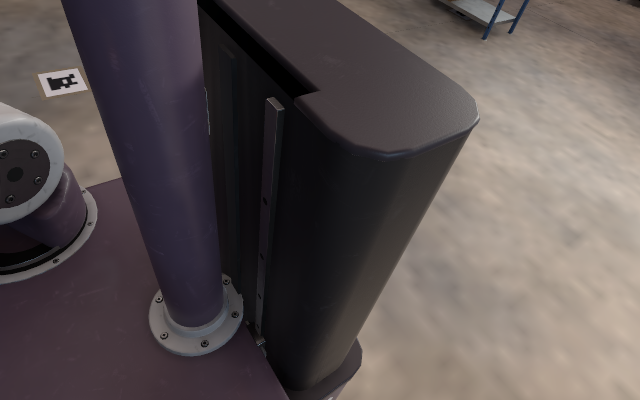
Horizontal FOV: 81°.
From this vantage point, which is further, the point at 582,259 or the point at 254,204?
the point at 582,259

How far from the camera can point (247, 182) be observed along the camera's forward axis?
250 millimetres

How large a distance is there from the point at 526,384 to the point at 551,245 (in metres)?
0.756

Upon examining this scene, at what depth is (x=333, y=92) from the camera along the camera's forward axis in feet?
0.541

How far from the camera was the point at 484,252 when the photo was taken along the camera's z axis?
172.5 centimetres

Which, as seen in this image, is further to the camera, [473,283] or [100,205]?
[473,283]

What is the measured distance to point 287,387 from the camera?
378 mm

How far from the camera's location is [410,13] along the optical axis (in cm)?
358.5

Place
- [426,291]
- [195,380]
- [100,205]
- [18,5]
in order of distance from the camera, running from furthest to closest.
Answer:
[18,5] > [426,291] > [100,205] > [195,380]

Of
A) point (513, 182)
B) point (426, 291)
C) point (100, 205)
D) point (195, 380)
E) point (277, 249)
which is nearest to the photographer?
point (277, 249)

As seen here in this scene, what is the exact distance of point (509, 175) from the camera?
2137mm

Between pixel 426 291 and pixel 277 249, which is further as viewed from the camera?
pixel 426 291

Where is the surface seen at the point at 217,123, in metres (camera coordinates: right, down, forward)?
(-0.071, -0.053, 0.258)

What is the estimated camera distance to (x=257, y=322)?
13.81 inches

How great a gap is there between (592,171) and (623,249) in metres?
0.608

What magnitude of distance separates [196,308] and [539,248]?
188.2 centimetres

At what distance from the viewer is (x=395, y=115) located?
0.525 ft

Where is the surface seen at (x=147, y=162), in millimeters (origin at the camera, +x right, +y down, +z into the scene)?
(-88, -19, 191)

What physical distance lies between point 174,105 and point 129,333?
26.8cm

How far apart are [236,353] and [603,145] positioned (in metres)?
2.972

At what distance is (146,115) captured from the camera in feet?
0.560

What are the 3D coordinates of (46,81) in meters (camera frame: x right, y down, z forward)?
(-1.521, -0.659, 2.077)

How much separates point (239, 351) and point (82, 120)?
200.8cm
